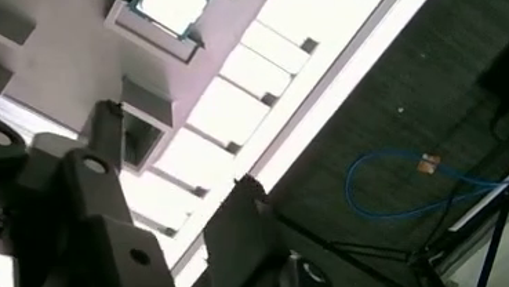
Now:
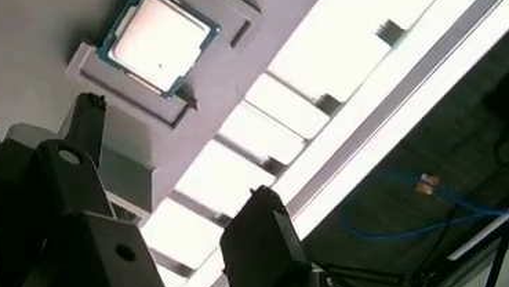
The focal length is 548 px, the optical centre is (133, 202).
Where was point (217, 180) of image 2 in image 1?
[223, 111]
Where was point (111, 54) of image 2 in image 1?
[138, 6]
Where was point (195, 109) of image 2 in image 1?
[203, 48]
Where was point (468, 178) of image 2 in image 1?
[468, 156]
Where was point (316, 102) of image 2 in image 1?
[300, 45]
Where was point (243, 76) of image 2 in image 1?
[239, 23]
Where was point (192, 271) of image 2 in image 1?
[205, 191]
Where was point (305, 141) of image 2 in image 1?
[291, 76]
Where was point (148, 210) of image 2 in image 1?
[171, 128]
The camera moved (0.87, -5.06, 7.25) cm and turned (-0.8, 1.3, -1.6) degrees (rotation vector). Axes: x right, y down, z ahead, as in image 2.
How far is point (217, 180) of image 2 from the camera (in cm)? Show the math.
Match in image 1: (223, 111)
Lens distortion: small
Corrected for the turn = (223, 111) rotated by (0.8, -1.3, 1.6) degrees = (213, 106)
Parallax in y = 106 - 180 = -74 px
Pixels from centre = 106 - 202 = -96 px
Depth = (focal length * move down - pixels from centre * move ahead) / parallax = (548 * (-5.06) - (-96) * 7.25) / (-74) = (-2772.88 - (-696)) / (-74) = -2076.88 / (-74) = 28.1 cm
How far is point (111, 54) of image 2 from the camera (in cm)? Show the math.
Match in image 1: (138, 6)
Lens distortion: small
Corrected for the turn = (138, 6) rotated by (0.8, -1.3, 1.6) degrees = (131, -3)
Parallax in y = -3 - 54 = -57 px
Pixels from centre = -3 - 202 = -205 px
Depth = (focal length * move down - pixels from centre * move ahead) / parallax = (548 * (-5.06) - (-205) * 7.25) / (-57) = (-2772.88 - (-1486.25)) / (-57) = -1286.63 / (-57) = 22.6 cm
